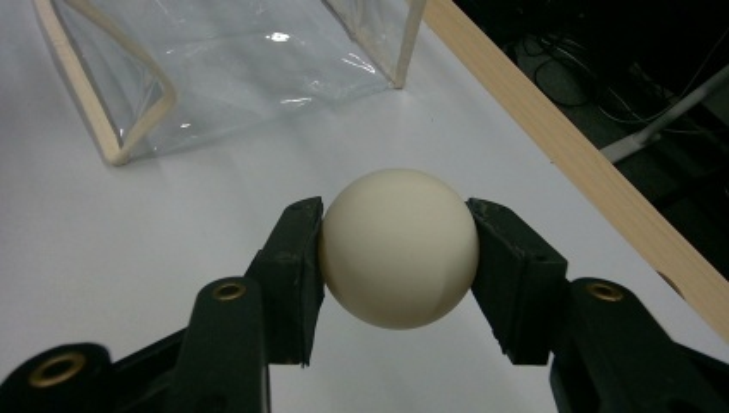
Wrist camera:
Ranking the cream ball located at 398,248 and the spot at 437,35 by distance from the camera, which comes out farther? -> spot at 437,35
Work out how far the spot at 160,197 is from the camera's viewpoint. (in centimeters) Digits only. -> 24.4
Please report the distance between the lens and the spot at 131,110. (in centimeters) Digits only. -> 27.2
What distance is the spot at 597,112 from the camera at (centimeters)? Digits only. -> 146.6
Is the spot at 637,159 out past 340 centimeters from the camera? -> no
